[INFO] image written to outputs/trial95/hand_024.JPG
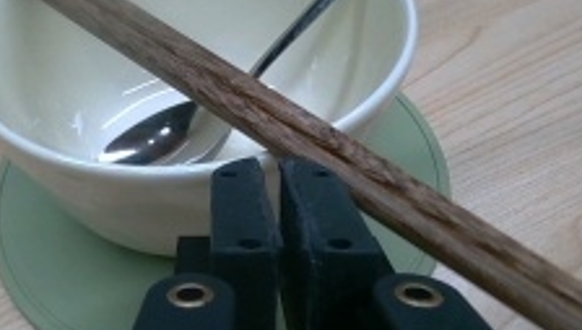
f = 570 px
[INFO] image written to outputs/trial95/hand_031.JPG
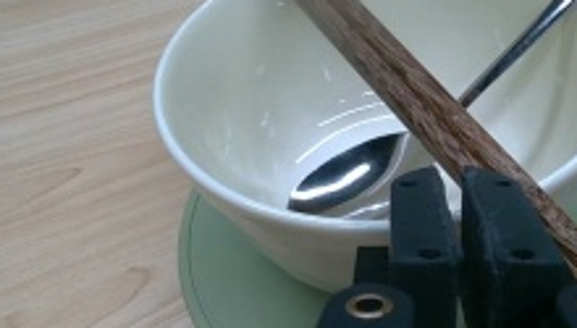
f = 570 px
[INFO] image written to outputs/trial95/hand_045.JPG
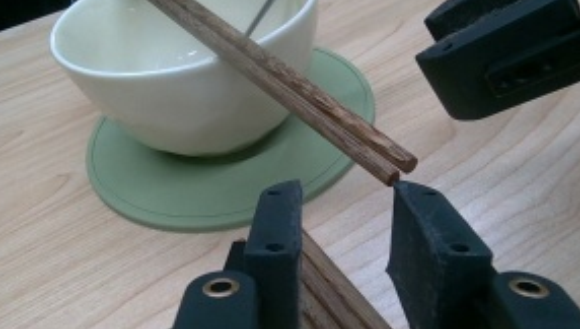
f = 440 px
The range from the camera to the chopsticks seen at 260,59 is 14.7 cm.
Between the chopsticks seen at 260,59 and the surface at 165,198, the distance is 9.5 cm.
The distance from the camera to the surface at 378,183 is 20.2 cm.
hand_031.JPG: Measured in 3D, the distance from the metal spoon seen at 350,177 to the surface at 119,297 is 8.6 cm.
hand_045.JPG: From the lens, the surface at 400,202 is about 9.5 cm away.
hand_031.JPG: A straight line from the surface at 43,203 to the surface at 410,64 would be 16.9 cm long.
